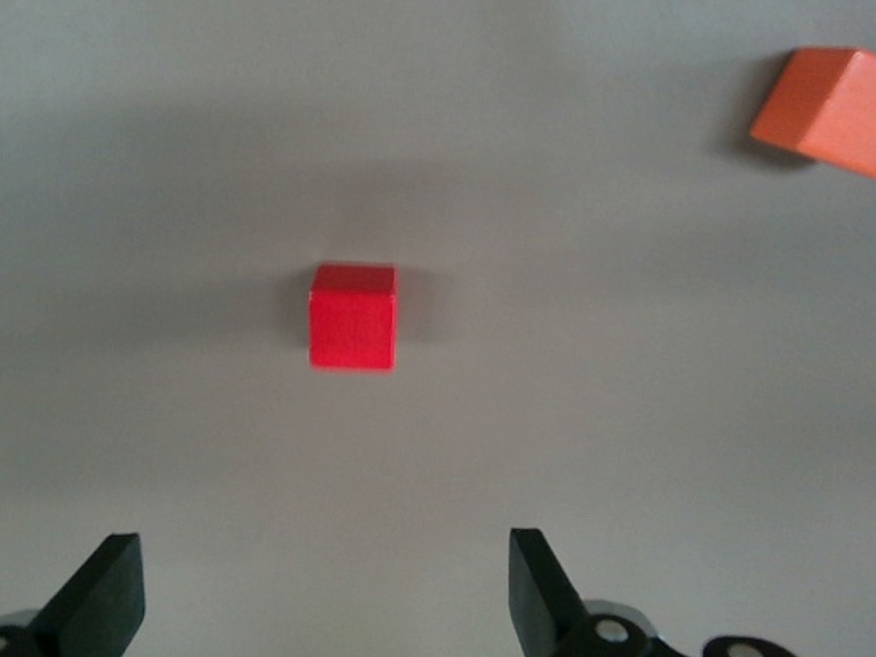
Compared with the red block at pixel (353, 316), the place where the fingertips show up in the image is lower.
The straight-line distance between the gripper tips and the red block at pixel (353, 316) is 8in.
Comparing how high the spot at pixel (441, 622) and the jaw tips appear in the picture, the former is lower.
